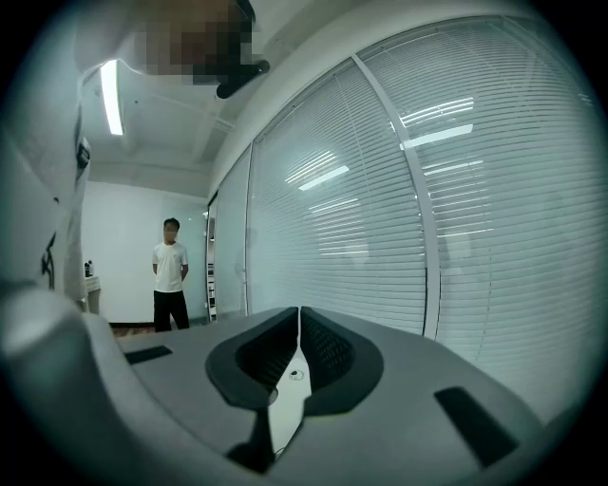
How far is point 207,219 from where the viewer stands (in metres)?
2.674

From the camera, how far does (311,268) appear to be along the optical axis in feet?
2.025

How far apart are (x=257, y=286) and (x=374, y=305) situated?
75.4 centimetres

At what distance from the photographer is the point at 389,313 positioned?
1.247 feet

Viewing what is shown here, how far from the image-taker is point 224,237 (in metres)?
1.492

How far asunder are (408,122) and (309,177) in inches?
18.41

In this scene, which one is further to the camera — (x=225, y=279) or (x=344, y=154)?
(x=225, y=279)

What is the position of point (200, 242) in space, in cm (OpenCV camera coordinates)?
(-212.5, 2.0, 256.4)

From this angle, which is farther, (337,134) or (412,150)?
(337,134)

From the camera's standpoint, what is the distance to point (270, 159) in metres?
0.941

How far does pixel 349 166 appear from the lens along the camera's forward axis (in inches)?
20.14

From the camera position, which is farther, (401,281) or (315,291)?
(315,291)

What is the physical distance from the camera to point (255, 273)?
37.97 inches

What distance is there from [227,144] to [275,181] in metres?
1.992

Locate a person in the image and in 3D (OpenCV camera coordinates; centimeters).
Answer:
[172,276], at (-201.8, 53.7, 169.5)

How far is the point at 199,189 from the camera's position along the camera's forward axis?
8.550 feet

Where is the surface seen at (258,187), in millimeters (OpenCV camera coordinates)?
(-345, -406, 1011)

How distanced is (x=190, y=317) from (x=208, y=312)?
1.360 ft
